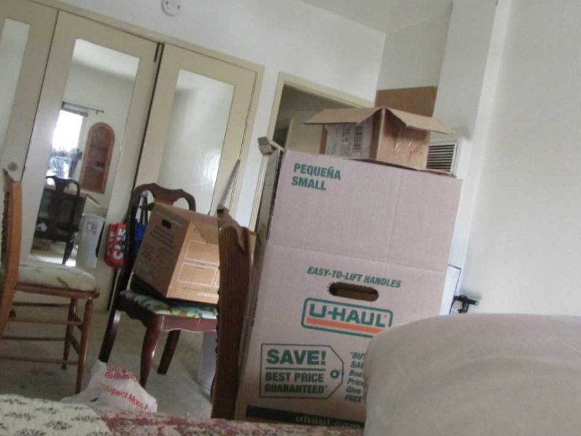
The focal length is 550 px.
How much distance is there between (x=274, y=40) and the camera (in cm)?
424

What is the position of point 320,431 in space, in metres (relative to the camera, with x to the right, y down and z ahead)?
(0.04, 0.28, 0.74)

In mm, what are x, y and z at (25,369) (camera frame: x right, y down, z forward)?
(-1173, 669, 2398)

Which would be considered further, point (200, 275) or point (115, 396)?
point (200, 275)

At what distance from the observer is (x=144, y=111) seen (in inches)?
154

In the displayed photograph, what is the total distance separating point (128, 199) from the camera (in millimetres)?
3925

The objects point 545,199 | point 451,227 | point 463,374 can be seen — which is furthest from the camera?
point 545,199

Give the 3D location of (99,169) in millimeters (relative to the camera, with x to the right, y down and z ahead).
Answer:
(-1355, -345, 3830)

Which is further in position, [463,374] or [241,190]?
[241,190]

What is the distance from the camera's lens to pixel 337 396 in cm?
100

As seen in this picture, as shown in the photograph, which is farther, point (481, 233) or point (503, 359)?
point (481, 233)

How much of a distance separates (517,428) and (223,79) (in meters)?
3.92

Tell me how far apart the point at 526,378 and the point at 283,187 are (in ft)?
1.87

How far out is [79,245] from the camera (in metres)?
3.79

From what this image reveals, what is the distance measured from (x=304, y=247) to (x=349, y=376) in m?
0.25

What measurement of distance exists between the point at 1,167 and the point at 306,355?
3183 mm

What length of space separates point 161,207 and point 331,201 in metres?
1.65

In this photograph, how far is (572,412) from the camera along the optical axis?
42 centimetres

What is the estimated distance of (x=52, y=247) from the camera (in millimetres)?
3683

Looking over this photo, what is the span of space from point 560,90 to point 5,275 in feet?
9.59

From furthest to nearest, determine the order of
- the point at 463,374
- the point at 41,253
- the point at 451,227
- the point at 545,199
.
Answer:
the point at 41,253 > the point at 545,199 > the point at 451,227 > the point at 463,374

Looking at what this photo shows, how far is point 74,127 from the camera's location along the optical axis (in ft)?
12.1

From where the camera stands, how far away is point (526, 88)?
324cm
